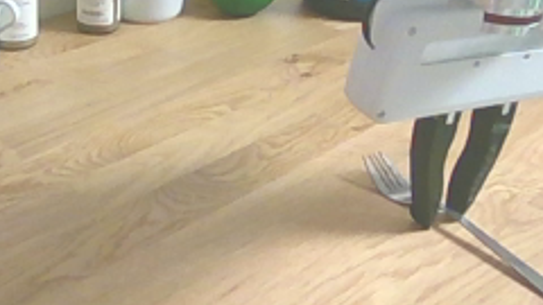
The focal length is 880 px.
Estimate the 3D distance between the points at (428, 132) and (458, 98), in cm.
3.1
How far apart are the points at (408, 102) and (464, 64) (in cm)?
4.7
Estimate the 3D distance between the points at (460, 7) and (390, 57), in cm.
5.6
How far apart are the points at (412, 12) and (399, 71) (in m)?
0.038
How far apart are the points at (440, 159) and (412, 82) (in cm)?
8.2
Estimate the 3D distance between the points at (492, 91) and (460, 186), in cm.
9.7
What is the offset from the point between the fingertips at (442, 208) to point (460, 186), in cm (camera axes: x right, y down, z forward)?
1.6, -1.6, 0.8
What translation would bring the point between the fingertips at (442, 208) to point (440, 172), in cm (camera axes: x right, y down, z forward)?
-1.3, -3.0, -3.5
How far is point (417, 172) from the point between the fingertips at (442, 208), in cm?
4.9
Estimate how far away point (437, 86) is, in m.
0.566
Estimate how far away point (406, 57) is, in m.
0.543
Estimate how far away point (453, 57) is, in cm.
56.1
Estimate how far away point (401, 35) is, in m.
0.534
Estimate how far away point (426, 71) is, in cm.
55.5
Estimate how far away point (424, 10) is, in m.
0.534
